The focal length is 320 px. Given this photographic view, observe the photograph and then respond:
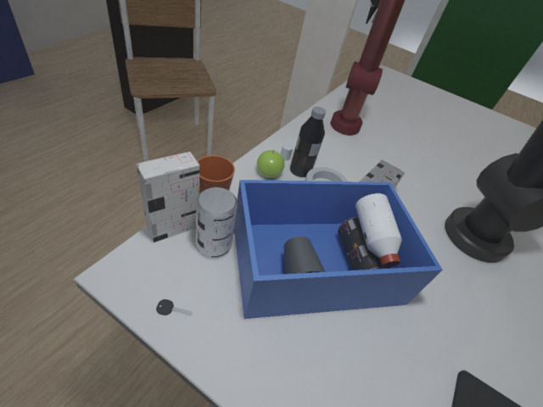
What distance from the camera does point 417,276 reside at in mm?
503

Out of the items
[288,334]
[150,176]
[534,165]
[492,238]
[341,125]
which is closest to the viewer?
[150,176]

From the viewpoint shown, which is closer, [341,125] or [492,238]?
[492,238]

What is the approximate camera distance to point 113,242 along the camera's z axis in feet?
4.968

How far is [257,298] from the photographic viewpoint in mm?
467

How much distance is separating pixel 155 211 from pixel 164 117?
1945 millimetres

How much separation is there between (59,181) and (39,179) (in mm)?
99

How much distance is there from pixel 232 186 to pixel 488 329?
1.856 feet

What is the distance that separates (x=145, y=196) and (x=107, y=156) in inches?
63.94

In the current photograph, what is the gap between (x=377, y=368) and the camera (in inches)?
19.57

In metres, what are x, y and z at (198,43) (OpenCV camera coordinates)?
(-0.434, -0.946, 1.891)

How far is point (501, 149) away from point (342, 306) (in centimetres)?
90.4

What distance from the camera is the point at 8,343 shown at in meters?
1.154

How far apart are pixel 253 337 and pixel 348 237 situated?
0.820 feet

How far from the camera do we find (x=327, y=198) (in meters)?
0.626

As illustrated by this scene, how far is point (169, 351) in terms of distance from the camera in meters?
0.462

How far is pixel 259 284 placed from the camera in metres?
0.438

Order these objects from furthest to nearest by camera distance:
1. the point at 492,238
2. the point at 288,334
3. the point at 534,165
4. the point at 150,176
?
the point at 492,238
the point at 534,165
the point at 288,334
the point at 150,176

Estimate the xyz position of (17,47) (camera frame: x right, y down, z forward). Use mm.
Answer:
(-1738, -1071, 2187)

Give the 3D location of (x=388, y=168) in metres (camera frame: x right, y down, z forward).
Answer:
(0.268, -0.081, 0.735)

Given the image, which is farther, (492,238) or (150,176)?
(492,238)

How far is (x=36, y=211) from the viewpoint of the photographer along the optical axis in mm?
1556

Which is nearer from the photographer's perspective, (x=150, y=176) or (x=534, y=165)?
(x=150, y=176)
